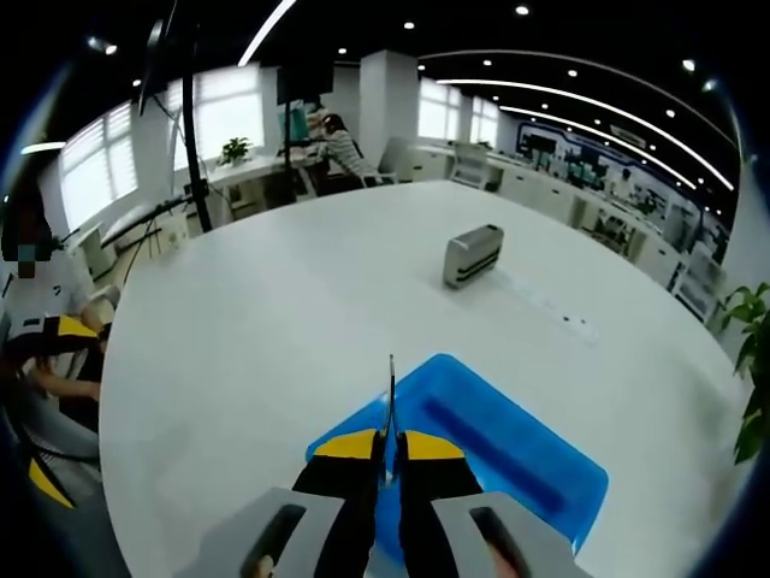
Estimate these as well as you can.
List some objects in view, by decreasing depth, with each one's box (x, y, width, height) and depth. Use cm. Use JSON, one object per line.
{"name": "black monitor", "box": [527, 135, 29, 19], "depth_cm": 359.0}
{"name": "white cabinet", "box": [411, 149, 40, 33], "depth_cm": 284.9}
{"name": "office chair", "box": [450, 143, 41, 47], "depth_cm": 236.2}
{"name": "white cabinet", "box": [498, 166, 39, 44], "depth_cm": 207.6}
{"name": "green potted plant", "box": [219, 137, 32, 29], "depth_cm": 202.5}
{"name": "office chair", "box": [378, 137, 32, 47], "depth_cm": 196.0}
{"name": "white cabinet", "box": [533, 177, 42, 48], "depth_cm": 182.1}
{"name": "silver metal box", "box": [444, 224, 60, 65], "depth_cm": 30.8}
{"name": "white power strip", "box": [504, 273, 95, 73], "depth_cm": 29.3}
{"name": "blue plastic tray", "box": [306, 354, 303, 208], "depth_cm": 15.4}

